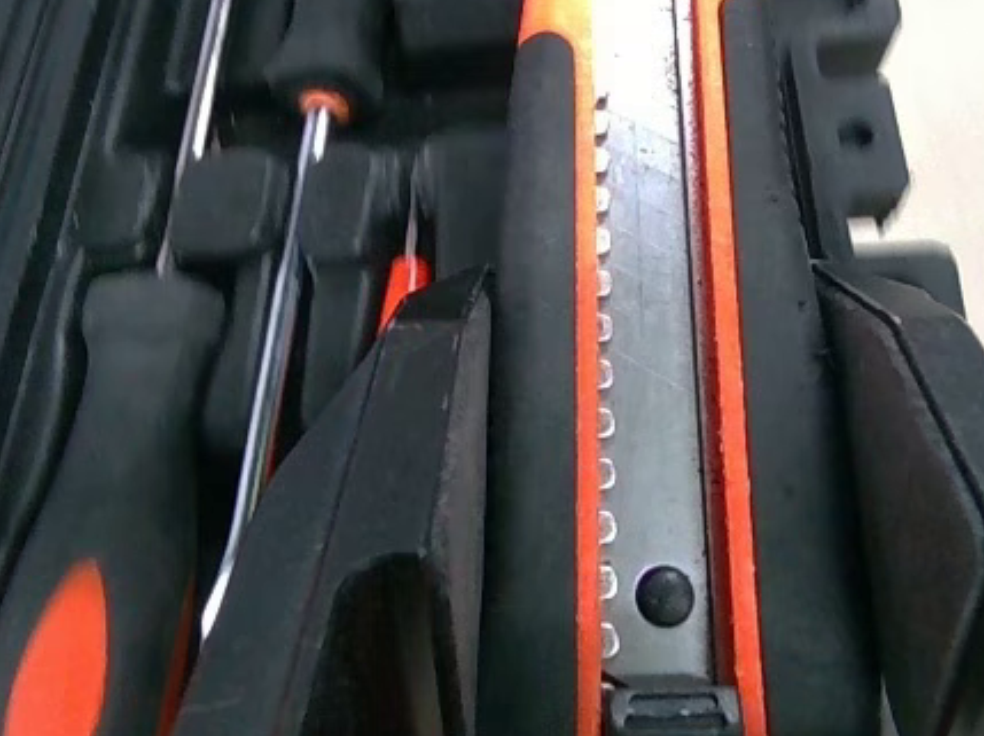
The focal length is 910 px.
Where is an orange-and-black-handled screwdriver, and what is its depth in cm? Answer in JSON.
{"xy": [81, 679], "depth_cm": 11.4}
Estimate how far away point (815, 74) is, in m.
0.134
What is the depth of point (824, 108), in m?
0.131
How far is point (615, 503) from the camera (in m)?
0.086
